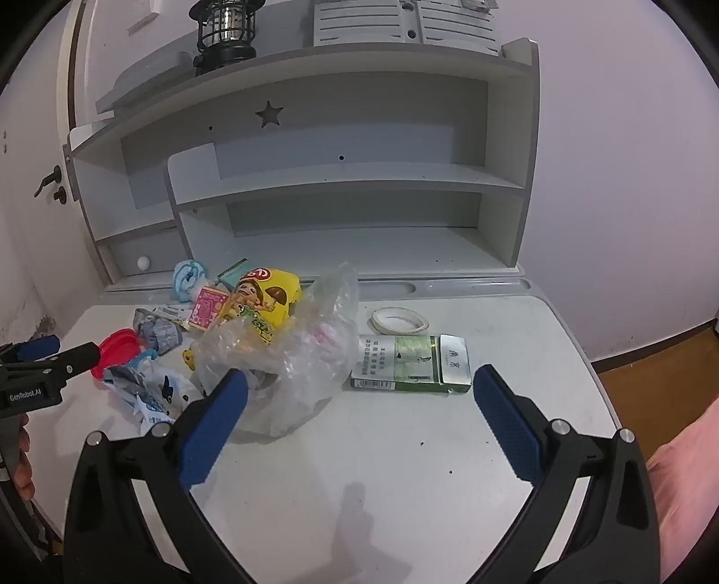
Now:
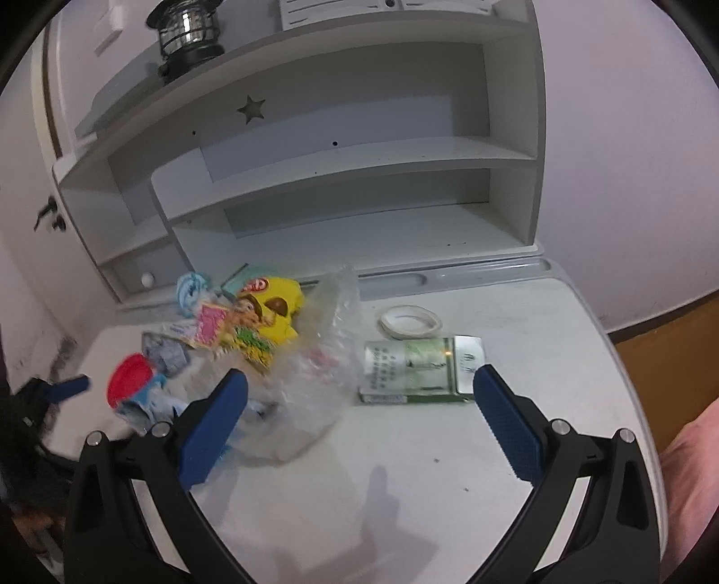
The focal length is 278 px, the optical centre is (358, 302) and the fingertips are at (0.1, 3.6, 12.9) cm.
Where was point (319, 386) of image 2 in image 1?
[319, 361]
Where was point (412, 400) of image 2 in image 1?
[400, 387]
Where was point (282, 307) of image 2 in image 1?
[281, 296]
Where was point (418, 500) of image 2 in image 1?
[404, 481]
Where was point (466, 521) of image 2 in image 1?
[451, 505]
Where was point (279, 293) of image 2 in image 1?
[279, 284]
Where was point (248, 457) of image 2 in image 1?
[237, 430]
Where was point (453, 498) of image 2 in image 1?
[438, 480]
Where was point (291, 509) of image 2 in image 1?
[278, 486]
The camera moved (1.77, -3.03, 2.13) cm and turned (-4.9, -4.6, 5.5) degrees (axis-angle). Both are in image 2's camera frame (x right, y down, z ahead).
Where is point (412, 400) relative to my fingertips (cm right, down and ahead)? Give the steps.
Same point in image 1: (400, 387)
Lens distortion: small
With the camera's turn undone = (400, 387) rotated by (4.9, 4.6, -5.5) degrees = (429, 357)
Parallax in y = 357 - 400 = -43 px
Pixels from centre = 357 - 302 = 55 px
Depth = (focal length * move down - pixels from centre * move ahead) / parallax = (278 * (-3.03) - 55 * 2.13) / (-43) = (-842.34 - 117.15) / (-43) = -959.49 / (-43) = 22.3 cm
Right of the camera ≈ 4.5 cm
Down from the camera ≈ 8.4 cm
Offset = (right, down, depth) - fingertips = (4.5, 8.4, 22.3) - (0.1, 3.6, 12.9) = (4.4, 4.8, 9.4) cm
Between the fingers? no
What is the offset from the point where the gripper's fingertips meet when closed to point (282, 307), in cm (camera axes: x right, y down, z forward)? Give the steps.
Same point in image 1: (281, 296)
Lens distortion: small
With the camera's turn undone = (281, 296) rotated by (4.9, 4.6, -5.5) degrees = (303, 279)
Parallax in y = 279 - 307 = -28 px
Pixels from centre = 279 - 302 = -23 px
Depth = (focal length * move down - pixels from centre * move ahead) / parallax = (278 * (-3.03) - (-23) * 2.13) / (-28) = (-842.34 - (-48.99)) / (-28) = -793.35 / (-28) = 28.3 cm
Right of the camera ≈ -8.0 cm
Down from the camera ≈ 0.5 cm
Offset = (right, down, depth) - fingertips = (-8.0, 0.5, 28.3) - (0.1, 3.6, 12.9) = (-8.1, -3.1, 15.4) cm
Between the fingers? no
